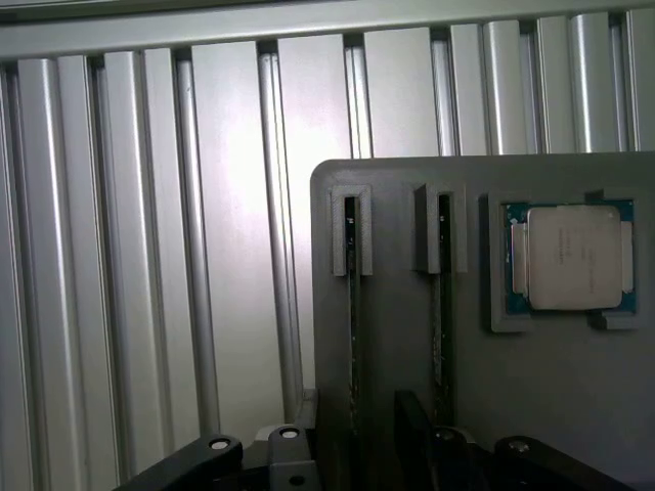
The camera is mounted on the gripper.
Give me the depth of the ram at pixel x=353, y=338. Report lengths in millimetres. The camera is 166 millimetres from the ram at pixel x=353, y=338.
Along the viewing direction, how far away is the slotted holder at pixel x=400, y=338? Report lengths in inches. Looks like 6.8 inches.
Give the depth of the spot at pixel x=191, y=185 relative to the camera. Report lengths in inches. I'd say 7.4 inches.
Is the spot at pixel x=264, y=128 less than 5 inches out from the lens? no
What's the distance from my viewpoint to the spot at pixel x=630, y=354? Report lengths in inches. 6.8 inches.
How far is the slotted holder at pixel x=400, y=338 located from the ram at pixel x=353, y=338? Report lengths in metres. Roughly 0.022 metres.
